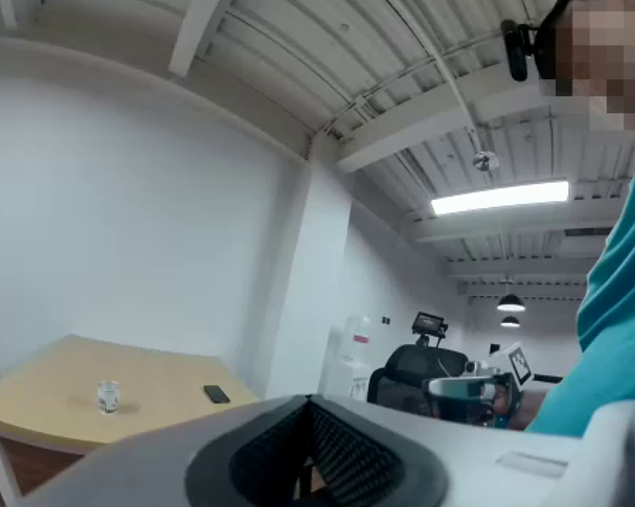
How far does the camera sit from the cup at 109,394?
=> Approximately 0.35 m
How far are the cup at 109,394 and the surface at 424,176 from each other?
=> Approximately 3.02 m
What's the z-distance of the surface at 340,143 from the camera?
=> Approximately 2.14 m
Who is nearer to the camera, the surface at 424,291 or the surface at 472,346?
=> The surface at 424,291
